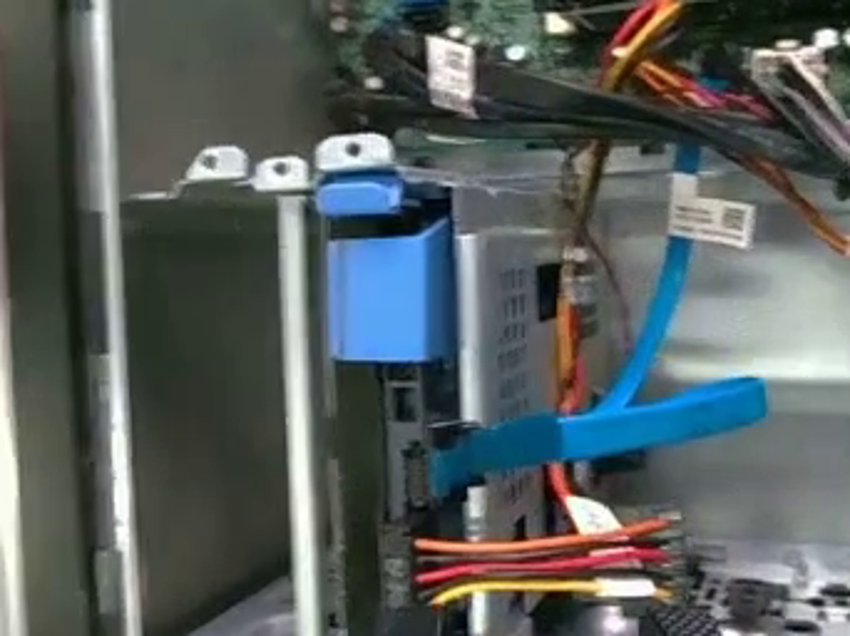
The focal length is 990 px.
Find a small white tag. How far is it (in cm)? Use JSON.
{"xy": [451, 60], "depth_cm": 26.8}
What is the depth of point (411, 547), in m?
0.204
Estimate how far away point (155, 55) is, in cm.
25.0
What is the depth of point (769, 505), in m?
0.336
